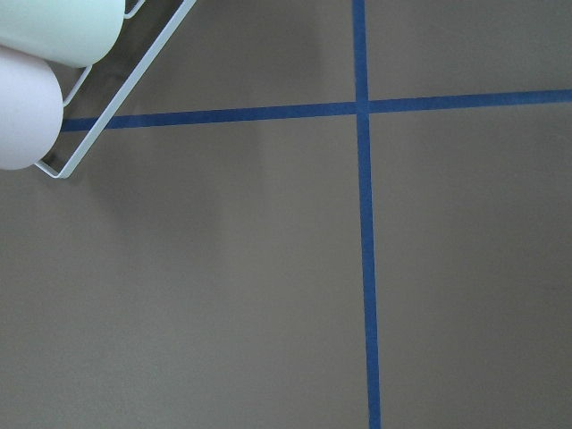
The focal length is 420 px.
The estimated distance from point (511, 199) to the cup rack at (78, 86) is 14.0 inches.
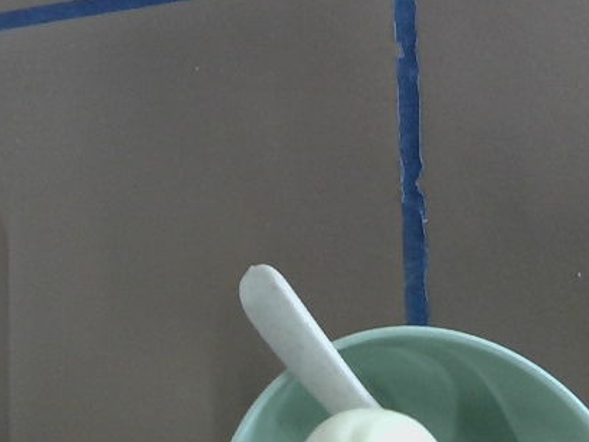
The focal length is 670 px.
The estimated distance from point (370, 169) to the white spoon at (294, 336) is 3.6 inches.
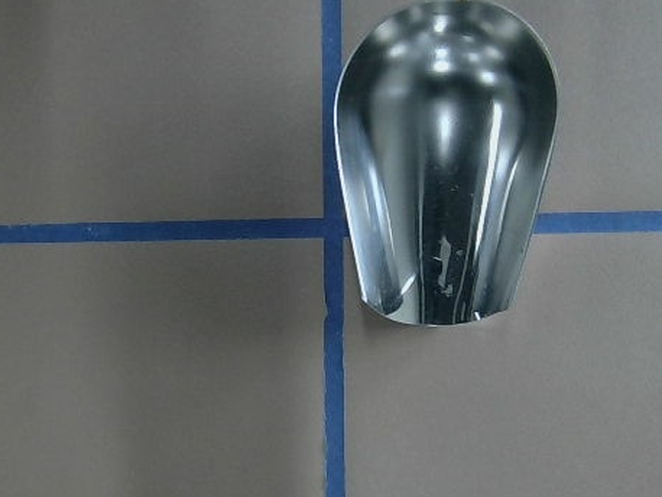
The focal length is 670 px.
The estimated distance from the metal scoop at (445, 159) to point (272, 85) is 4.0 inches.
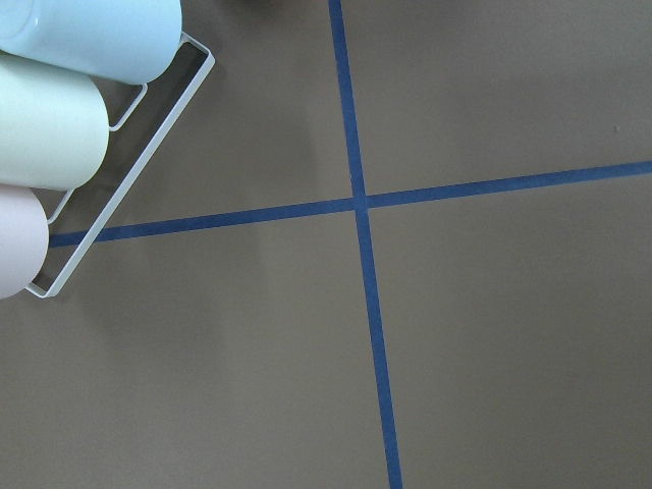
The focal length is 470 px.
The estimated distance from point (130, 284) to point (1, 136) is 6.3 inches.
